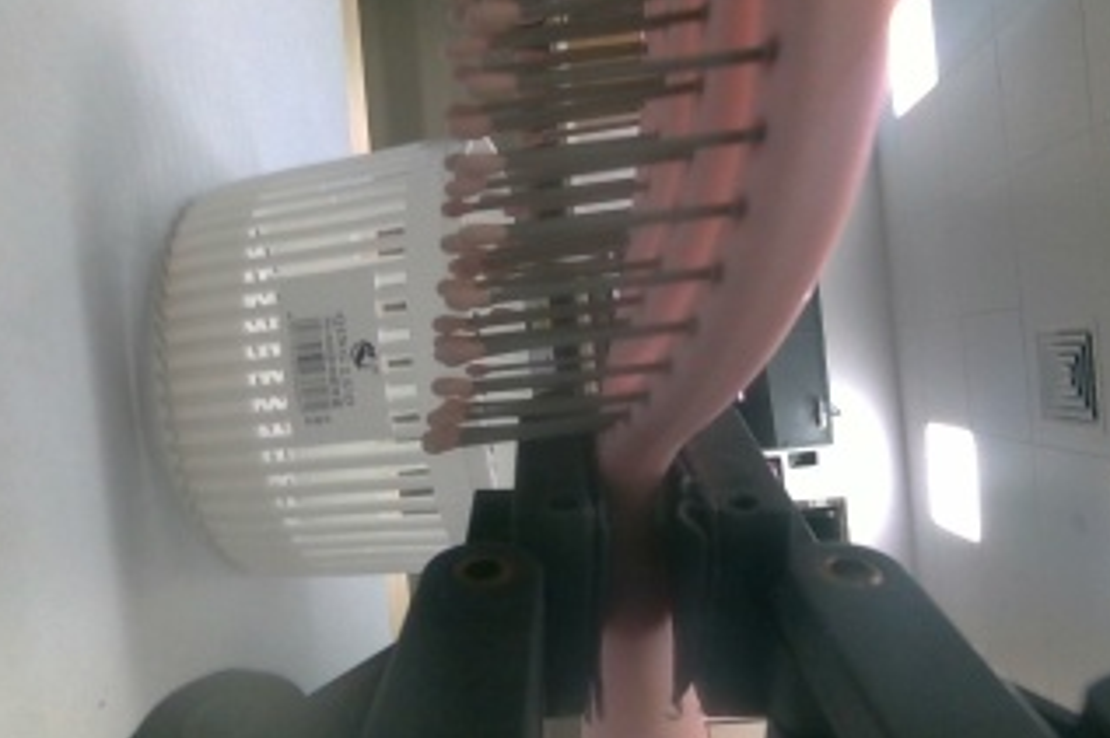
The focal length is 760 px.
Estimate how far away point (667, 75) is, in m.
0.071
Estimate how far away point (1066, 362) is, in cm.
295.5
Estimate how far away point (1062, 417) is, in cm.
300.9
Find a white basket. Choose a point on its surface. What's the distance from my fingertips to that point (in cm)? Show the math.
Where the fingertips would meet: pixel (616, 444), depth ≈ 11.2 cm
White basket: pixel (295, 306), depth ≈ 22.4 cm
Ahead = object depth - fingertip depth = 22.4 - 11.2 = 11.2 cm
Right of the fingertips ≈ -8.5 cm
Down from the fingertips ≈ -3.4 cm
Total distance = sqrt(ahead^2 + right^2 + down^2) = sqrt(11.2^2 + (-8.5)^2 + (-3.4)^2) = 14.5 cm
